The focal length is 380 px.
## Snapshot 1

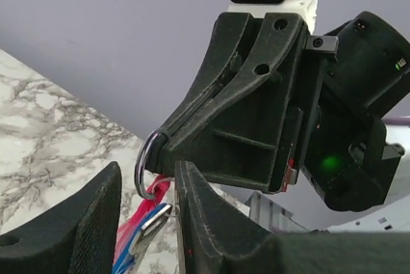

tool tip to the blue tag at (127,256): 4.7 cm
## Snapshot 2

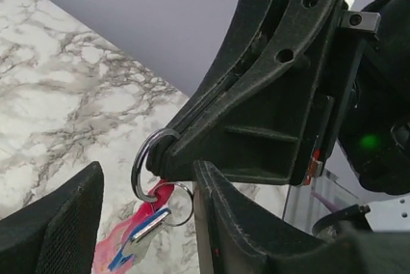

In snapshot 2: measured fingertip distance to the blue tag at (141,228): 2.4 cm
